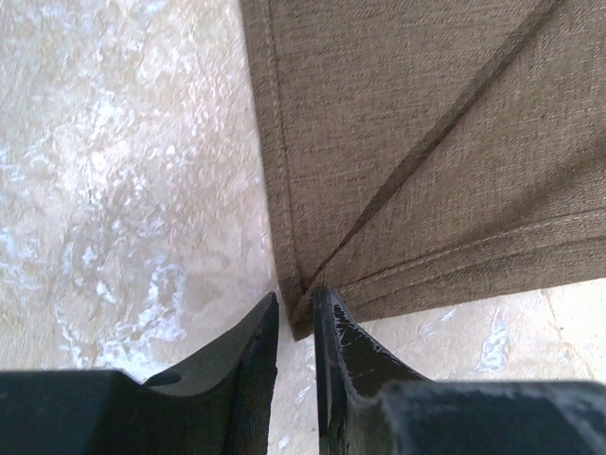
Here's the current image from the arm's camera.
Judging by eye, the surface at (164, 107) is 0.141 meters from the camera.
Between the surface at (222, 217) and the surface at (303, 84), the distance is 0.055 meters.
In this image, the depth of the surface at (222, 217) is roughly 0.149 meters.
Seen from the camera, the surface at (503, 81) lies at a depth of 0.143 meters.
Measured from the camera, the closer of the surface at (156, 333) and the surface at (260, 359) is the surface at (260, 359).
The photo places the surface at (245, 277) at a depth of 0.154 meters.
